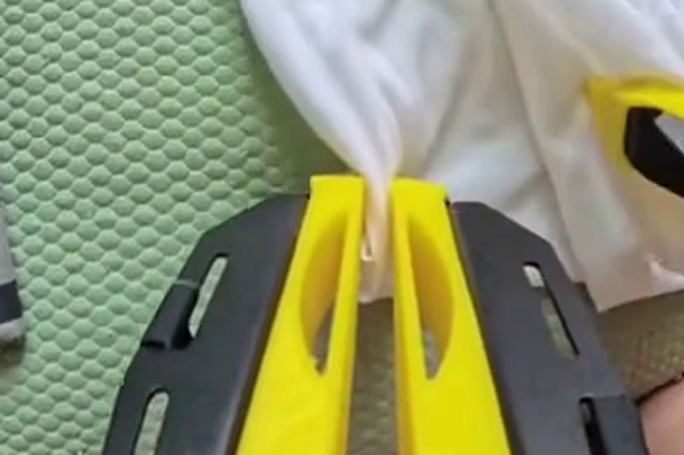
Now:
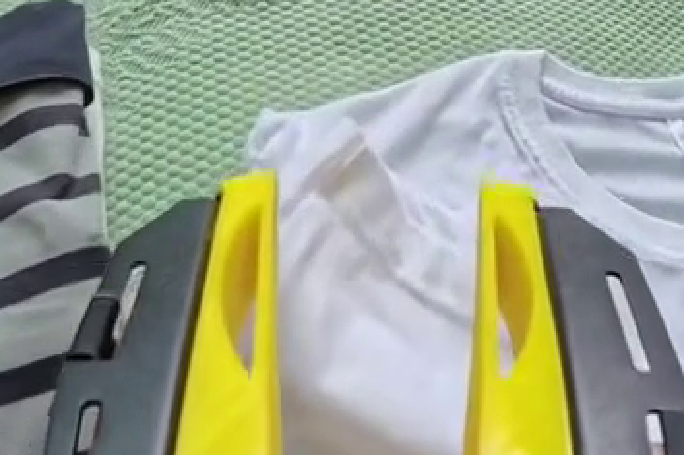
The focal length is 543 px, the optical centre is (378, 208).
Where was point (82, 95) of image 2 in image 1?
out of view
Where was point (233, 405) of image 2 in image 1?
moved
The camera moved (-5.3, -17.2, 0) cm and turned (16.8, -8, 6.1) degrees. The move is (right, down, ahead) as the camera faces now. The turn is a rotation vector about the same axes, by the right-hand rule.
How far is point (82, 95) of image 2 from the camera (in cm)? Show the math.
In image 1: out of view, so can't triangulate
Estimated depth ≈ 22.1 cm
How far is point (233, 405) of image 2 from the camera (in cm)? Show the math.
In image 1: it moved, so can't triangulate
Estimated depth ≈ 7.3 cm
